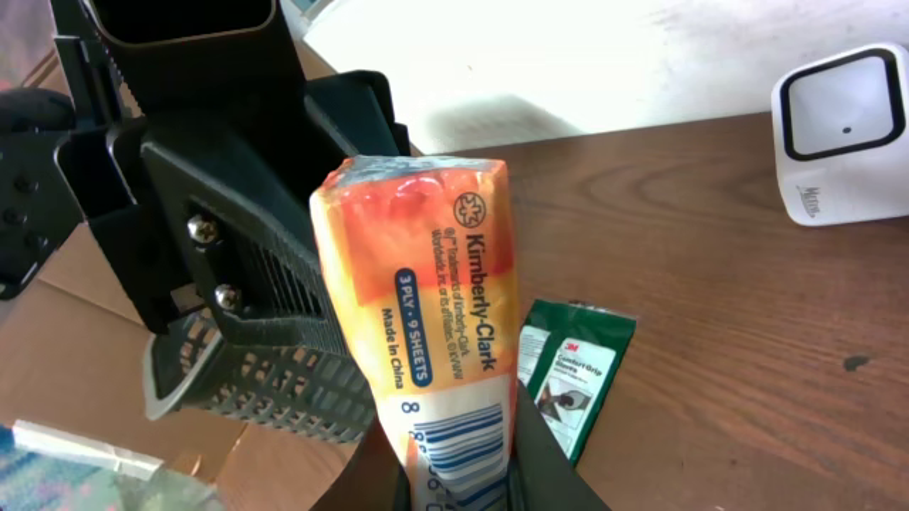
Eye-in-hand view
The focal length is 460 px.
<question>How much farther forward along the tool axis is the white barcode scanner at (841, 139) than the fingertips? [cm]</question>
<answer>About 29.5cm.</answer>
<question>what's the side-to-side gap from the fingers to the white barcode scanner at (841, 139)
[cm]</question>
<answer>That's 30.7cm right.</answer>
